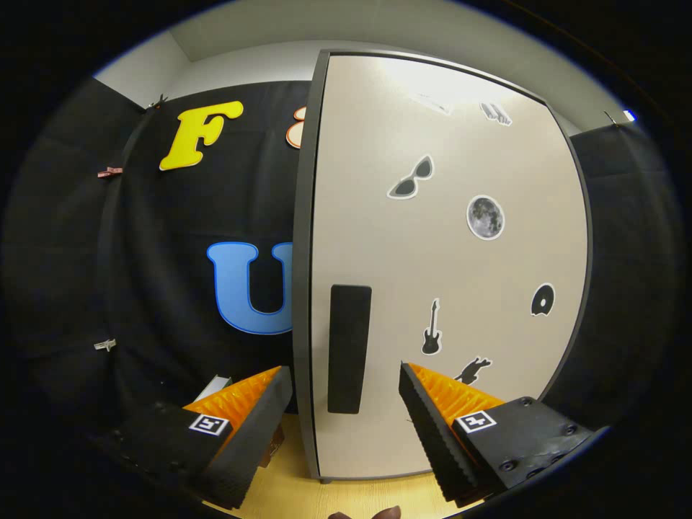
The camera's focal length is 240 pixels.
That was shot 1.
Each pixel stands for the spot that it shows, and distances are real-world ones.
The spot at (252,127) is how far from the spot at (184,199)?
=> 37.4 centimetres
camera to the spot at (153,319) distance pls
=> 60.4 centimetres
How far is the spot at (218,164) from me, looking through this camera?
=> 65.9 centimetres
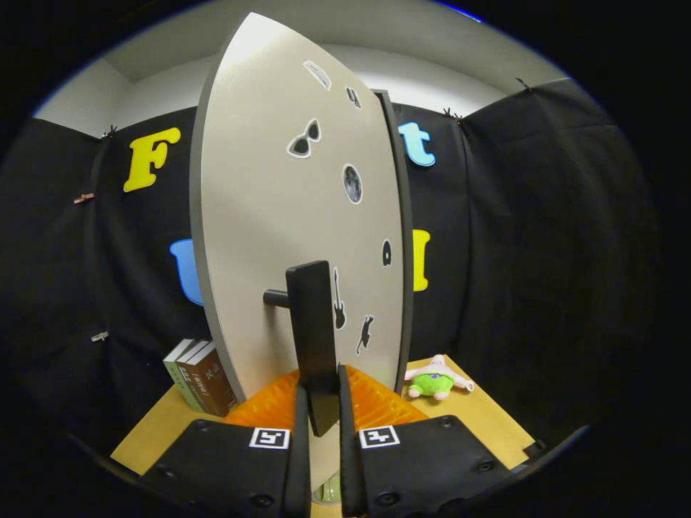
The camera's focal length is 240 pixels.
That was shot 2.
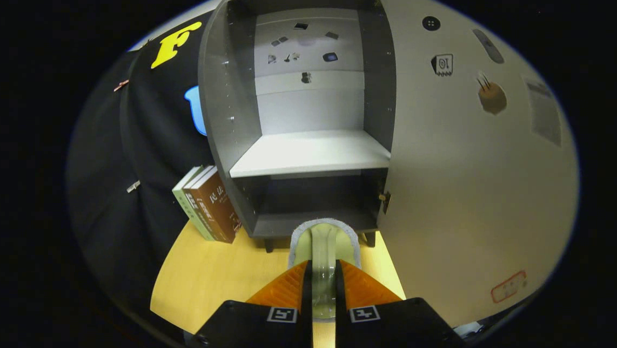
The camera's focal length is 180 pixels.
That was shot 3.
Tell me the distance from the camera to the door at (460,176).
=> 15.3 centimetres
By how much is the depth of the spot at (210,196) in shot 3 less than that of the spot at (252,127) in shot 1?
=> 20.2 centimetres
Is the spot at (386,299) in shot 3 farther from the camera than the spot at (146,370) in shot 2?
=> Nope
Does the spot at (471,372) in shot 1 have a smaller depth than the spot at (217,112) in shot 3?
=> Yep
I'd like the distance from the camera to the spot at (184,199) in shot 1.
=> 64.0 centimetres
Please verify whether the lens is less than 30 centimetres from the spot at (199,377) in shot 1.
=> Nope
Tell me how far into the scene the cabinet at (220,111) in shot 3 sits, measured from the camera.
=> 31.6 centimetres
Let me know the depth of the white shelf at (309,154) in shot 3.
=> 37.3 centimetres
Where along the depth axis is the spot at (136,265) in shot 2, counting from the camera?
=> 67.2 centimetres
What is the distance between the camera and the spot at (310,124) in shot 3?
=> 55.7 centimetres
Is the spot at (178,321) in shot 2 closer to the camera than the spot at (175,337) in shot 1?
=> Nope
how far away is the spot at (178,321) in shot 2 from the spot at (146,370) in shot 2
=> 39.9 centimetres
